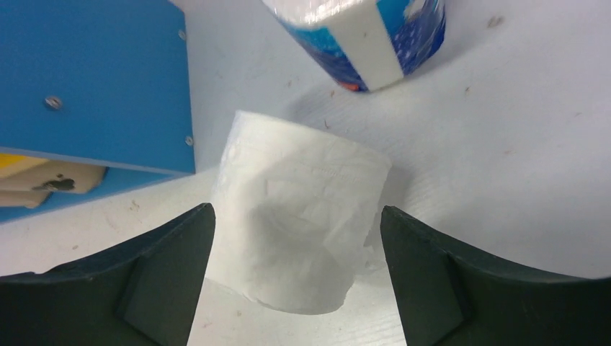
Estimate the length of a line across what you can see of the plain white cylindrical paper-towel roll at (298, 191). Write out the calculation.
Real size ≈ 9.6 cm
Edges: (267, 306), (315, 129)
Size in pixels = sqrt((315 - 267)^2 + (306 - 129)^2) = 183 px
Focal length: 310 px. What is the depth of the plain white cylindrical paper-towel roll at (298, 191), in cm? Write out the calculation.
Depth = focal length * real size / size in pixels = 310 * 9.6 / 183 = 16.3 cm
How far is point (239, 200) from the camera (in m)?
0.166
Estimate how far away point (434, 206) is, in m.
0.229
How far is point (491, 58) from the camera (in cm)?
22.4
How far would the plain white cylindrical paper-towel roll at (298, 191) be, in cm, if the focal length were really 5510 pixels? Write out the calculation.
Depth = focal length * real size / size in pixels = 5510 * 9.6 / 183 = 289.0 cm
